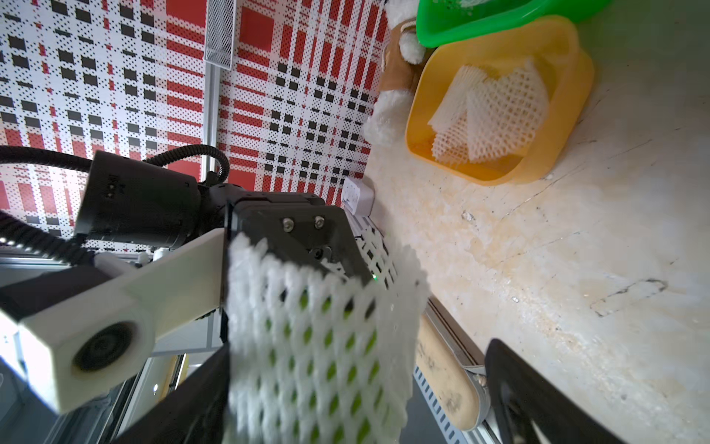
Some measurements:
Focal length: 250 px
> The spot at x=309, y=160 is it farther from camera than the spot at x=164, y=404?
Yes
> The spot at x=617, y=58 is it farther from camera than the spot at x=377, y=122?
No
> The spot at x=573, y=364 is it farther from camera than the spot at x=278, y=250?
Yes
